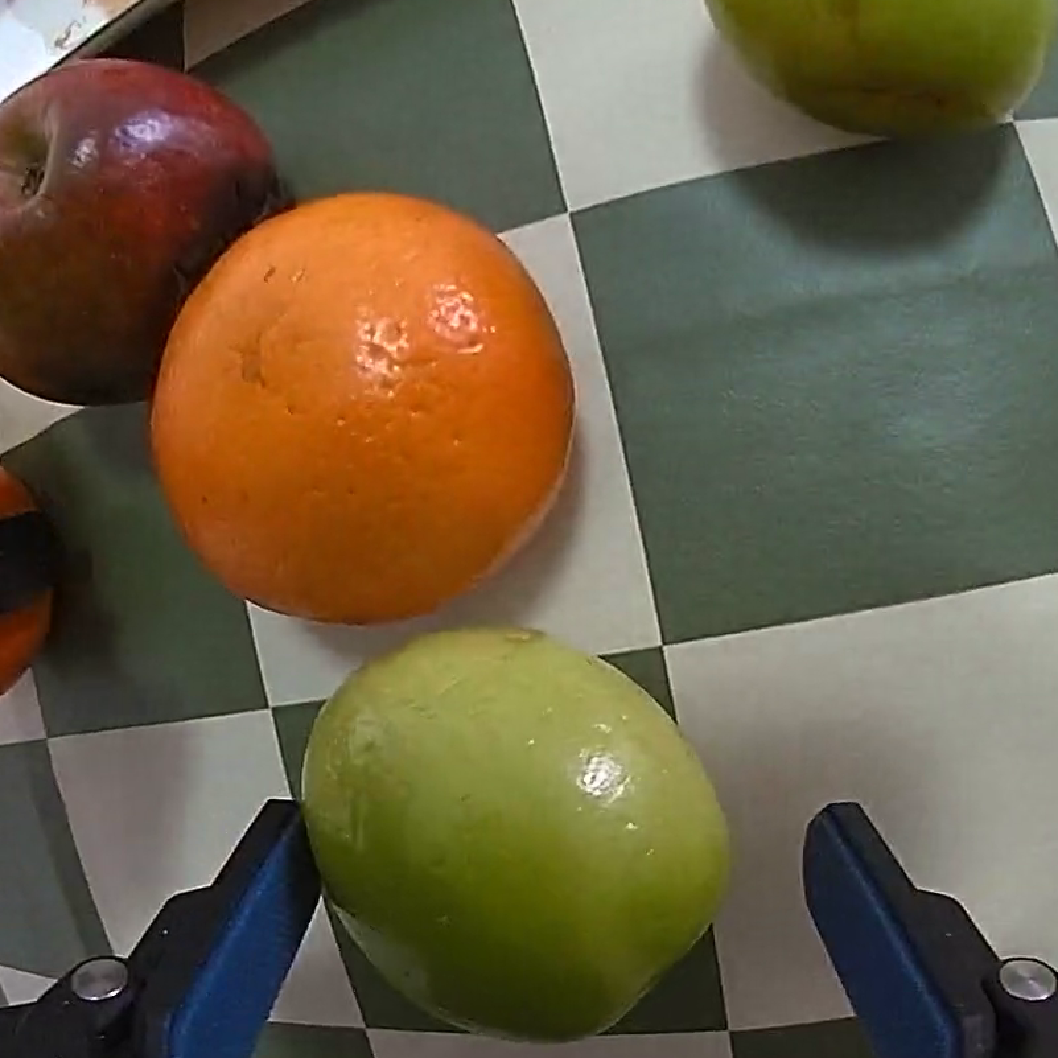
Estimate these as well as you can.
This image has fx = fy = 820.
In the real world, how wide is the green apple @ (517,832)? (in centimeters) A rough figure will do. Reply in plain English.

The green apple @ (517,832): about 6 centimetres.

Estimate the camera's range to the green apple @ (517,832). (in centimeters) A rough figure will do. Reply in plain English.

Its depth is about 9 centimetres.

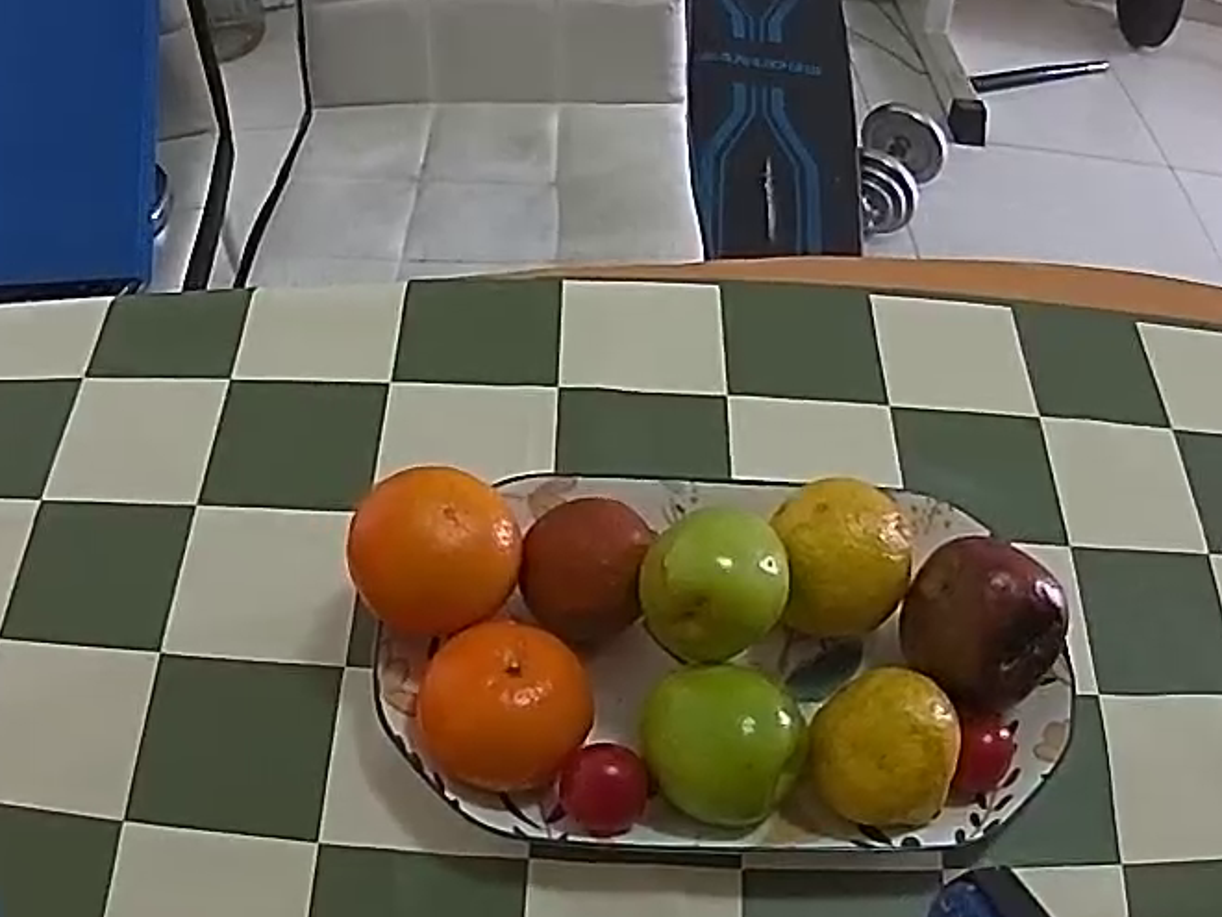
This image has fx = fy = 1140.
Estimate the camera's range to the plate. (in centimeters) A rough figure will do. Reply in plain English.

Its depth is about 38 centimetres.

